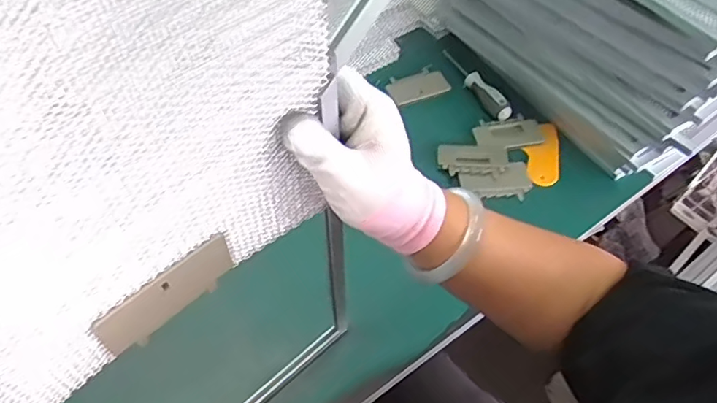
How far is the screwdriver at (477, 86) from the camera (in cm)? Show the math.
Edge pixels: (444, 49), (507, 119)
Physical size across the view ≈ 13.2 cm
Apparent size = √((507 − 444)² + (119 − 49)²) = 94 px
Focal length ≈ 560 px
Depth = focal length × physical size ÷ apparent size = 560 × 13.2 ÷ 94 = 78.6 cm
